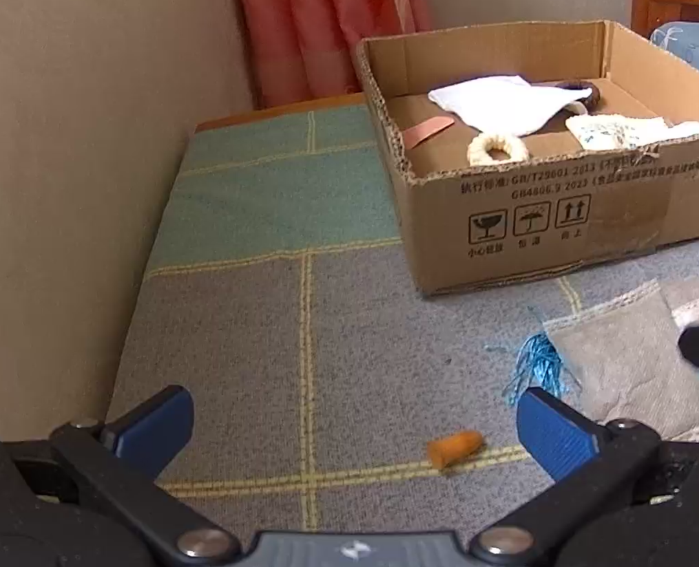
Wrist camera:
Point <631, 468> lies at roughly 7.5 cm from the camera.
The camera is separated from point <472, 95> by 40.5 cm.
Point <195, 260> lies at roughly 33.2 cm from the camera.
